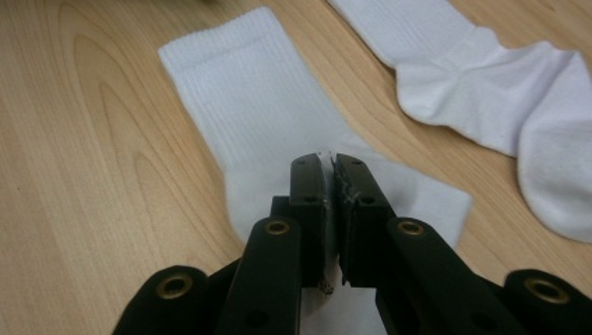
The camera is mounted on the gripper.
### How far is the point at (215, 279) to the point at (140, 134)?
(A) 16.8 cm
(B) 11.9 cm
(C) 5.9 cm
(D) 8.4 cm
B

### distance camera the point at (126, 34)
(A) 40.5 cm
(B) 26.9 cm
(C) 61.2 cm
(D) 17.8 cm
D

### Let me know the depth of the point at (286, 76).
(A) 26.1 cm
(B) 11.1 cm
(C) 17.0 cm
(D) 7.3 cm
C

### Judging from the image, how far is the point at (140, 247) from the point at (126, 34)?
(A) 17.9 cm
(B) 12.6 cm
B

